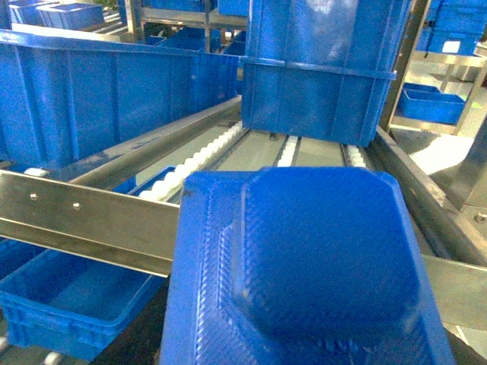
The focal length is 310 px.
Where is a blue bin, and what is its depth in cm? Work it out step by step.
Location: (319, 75)
Endpoints: (240, 60), (395, 74)
Apparent size = sqrt((395 - 240)^2 + (74 - 60)^2) = 156 px
Physical size ≈ 33.3 cm
Distance = focal length * physical size / apparent size = 310 * 33.3 / 156 = 66.2 cm
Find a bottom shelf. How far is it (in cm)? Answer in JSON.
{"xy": [84, 220], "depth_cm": 35.2}
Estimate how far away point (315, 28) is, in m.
0.651
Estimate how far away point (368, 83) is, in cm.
66.0
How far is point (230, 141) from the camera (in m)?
0.703
